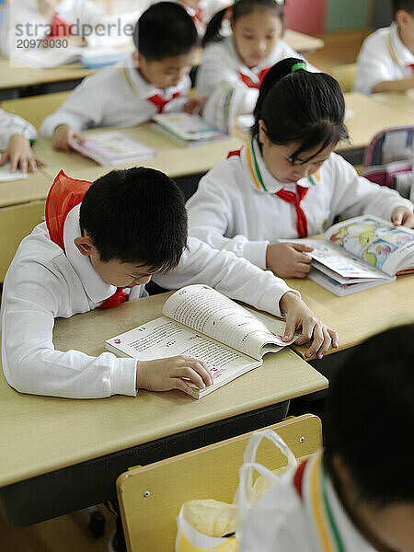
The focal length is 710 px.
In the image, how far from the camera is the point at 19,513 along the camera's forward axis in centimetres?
119

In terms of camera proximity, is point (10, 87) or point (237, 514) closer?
point (237, 514)

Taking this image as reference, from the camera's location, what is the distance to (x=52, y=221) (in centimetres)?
153

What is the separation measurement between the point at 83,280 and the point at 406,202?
100 cm

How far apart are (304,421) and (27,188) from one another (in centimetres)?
132

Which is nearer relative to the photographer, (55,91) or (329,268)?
(329,268)

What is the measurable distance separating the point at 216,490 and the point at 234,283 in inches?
20.9

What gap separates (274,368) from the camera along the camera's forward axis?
54.7 inches

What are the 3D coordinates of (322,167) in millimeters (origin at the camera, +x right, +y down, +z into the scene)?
(336, -314, 2072)

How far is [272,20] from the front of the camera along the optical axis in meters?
3.16

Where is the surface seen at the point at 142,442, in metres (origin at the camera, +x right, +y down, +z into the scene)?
(-0.11, 0.28, 1.20)

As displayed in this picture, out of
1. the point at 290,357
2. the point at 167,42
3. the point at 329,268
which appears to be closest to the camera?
the point at 290,357

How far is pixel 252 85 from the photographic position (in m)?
3.28

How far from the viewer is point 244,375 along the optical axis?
136cm

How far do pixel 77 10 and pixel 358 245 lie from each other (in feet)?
9.78

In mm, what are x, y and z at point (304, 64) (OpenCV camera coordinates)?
(269, -580, 1958)

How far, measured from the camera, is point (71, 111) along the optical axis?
8.98 ft

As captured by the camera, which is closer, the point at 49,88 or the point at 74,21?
the point at 49,88

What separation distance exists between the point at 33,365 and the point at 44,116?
1.72m

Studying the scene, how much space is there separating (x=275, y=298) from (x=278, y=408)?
0.97 ft

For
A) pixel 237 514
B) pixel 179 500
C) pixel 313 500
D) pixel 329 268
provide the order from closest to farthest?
pixel 313 500 < pixel 237 514 < pixel 179 500 < pixel 329 268

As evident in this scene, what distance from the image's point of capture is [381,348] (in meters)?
0.67

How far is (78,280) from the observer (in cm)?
149
